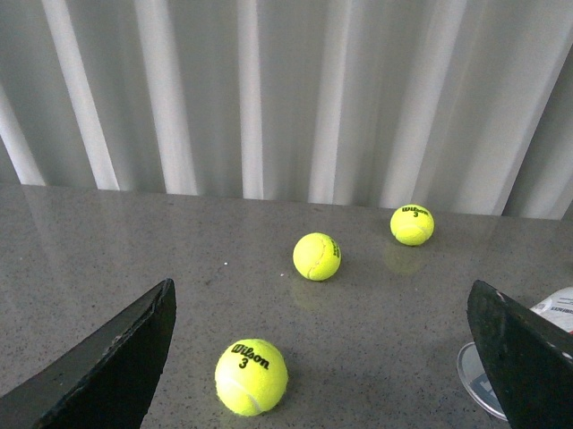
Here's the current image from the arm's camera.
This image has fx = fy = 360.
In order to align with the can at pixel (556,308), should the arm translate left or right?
Right for the can at pixel (556,308).
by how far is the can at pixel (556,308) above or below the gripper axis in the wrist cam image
You need 178 mm down.
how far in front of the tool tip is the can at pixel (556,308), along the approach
Around 177 mm to go.
